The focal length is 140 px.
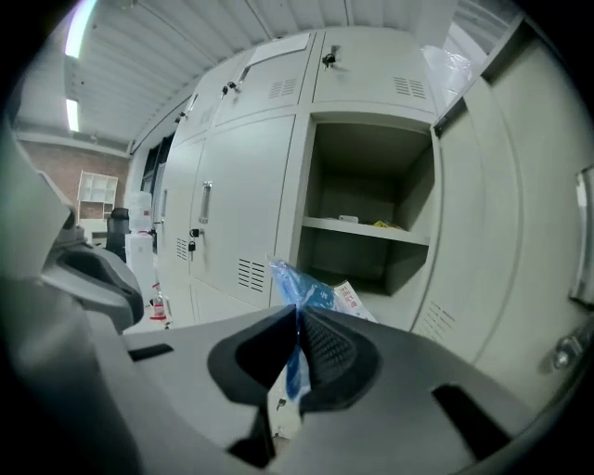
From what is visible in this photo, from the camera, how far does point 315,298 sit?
0.419 ft

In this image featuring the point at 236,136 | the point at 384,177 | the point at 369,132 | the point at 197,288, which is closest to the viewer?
the point at 369,132

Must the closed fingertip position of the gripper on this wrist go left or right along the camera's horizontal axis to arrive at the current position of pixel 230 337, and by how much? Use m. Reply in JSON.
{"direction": "left", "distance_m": 0.025}

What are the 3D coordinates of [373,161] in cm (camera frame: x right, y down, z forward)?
(24.3, -24.9, 39.6)

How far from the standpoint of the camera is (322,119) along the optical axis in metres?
0.235

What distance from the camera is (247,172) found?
27.7 centimetres

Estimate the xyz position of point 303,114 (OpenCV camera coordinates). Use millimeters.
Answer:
(9, -252, 233)

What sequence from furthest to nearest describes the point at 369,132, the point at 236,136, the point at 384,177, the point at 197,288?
the point at 384,177 → the point at 197,288 → the point at 236,136 → the point at 369,132

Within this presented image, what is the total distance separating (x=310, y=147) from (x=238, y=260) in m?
0.282

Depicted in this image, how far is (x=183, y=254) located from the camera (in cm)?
37.3

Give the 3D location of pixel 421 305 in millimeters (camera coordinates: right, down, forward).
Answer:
(216, 120, 185)

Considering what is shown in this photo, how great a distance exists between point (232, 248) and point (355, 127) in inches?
14.88

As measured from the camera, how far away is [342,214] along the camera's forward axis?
2.016 ft

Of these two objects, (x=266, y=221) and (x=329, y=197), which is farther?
(x=329, y=197)

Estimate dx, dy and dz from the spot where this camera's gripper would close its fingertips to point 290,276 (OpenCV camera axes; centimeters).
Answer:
(-0.1, -1.5, 2.7)

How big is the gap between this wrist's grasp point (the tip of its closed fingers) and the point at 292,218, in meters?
0.168

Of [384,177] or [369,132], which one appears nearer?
[369,132]

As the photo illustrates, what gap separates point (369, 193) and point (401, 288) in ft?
1.357

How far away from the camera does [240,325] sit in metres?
0.068

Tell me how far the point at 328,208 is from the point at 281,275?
1.791 ft

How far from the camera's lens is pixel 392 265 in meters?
0.476

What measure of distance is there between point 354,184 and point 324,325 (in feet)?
2.090

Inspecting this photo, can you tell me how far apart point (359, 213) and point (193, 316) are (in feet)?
2.550

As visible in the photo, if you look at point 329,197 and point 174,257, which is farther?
point 329,197

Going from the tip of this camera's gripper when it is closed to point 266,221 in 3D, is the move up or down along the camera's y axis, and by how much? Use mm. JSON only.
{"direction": "up", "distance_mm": 85}

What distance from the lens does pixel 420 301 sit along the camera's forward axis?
0.187m

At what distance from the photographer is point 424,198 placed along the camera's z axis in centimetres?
28.3
